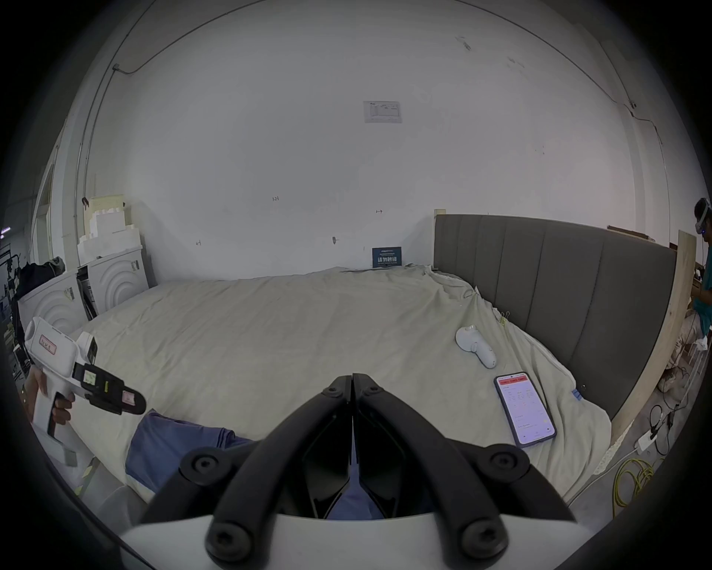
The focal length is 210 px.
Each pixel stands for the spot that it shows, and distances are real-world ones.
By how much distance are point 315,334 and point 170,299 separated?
942 millimetres

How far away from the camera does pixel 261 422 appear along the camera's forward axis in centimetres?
28.9

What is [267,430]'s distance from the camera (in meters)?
0.276

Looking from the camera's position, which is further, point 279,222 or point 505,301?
point 279,222

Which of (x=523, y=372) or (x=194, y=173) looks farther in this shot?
(x=194, y=173)

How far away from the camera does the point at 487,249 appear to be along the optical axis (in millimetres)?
593

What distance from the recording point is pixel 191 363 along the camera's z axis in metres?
0.412

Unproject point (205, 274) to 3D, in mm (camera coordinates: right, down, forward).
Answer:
(-1077, -78, 1260)

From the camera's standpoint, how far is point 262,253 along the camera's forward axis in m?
1.228

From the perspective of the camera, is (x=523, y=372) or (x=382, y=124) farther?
(x=382, y=124)

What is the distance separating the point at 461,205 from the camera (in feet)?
3.765

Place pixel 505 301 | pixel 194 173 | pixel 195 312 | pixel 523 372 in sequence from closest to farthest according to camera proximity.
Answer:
1. pixel 523 372
2. pixel 505 301
3. pixel 195 312
4. pixel 194 173

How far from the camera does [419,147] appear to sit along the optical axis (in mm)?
1045

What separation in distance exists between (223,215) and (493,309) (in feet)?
4.895

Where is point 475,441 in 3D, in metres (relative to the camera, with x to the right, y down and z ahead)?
(0.179, 0.235, 0.227)

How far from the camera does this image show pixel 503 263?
51.2 cm

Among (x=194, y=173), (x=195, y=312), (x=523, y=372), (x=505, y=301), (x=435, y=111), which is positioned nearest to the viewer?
(x=523, y=372)

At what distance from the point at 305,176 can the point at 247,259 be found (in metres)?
0.633

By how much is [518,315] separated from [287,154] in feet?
4.377

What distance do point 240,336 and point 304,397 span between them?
1.020ft

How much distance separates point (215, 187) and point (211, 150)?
0.281 meters

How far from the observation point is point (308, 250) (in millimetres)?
1231

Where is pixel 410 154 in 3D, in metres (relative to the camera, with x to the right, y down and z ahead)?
(0.319, -0.771, 1.059)
